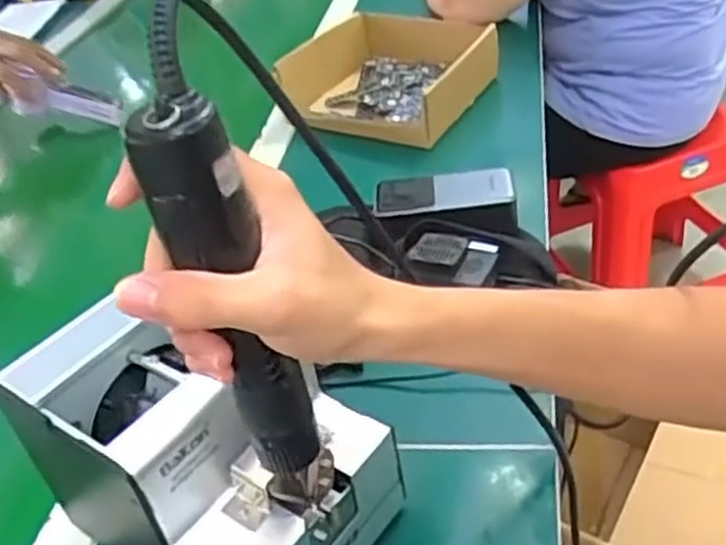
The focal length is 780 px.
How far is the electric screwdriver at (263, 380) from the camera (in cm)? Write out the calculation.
Edge pixels: (160, 102), (316, 507)
Actual size across the line of sight ~ 20.2 cm
Size in pixels = sqrt((316 - 160)**2 + (507 - 102)**2) = 434 px
Distance = focal length * actual size / size in pixels = 780 * 20.2 / 434 = 36.3 cm
